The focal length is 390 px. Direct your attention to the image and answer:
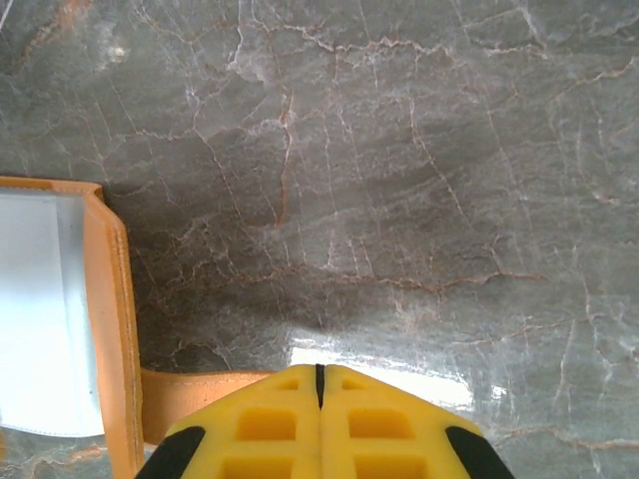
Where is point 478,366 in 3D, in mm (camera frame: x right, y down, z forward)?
(49, 41, 122)

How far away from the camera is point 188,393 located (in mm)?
143

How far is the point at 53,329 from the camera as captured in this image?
0.477 feet

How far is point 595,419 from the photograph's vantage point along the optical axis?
11.7 centimetres

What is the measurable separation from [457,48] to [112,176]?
0.123 metres

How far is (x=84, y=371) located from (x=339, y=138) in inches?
5.13

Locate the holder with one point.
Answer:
[110,329]

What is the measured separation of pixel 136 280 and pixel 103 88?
0.229 feet

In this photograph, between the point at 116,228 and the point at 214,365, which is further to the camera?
the point at 214,365

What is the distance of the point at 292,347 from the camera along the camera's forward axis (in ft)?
0.449

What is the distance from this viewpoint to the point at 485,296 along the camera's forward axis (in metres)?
0.118

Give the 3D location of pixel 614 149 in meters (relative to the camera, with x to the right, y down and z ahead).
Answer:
(0.077, -0.023, 0.102)

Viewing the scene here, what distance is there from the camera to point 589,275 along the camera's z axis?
0.110m

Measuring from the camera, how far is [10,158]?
15.1 cm

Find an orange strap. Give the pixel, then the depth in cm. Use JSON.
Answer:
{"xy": [190, 394], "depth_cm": 14.3}

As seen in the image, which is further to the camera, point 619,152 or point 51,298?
point 51,298

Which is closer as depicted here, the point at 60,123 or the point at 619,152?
the point at 619,152

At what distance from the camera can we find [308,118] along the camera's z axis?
120mm

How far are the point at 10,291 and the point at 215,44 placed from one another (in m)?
0.117
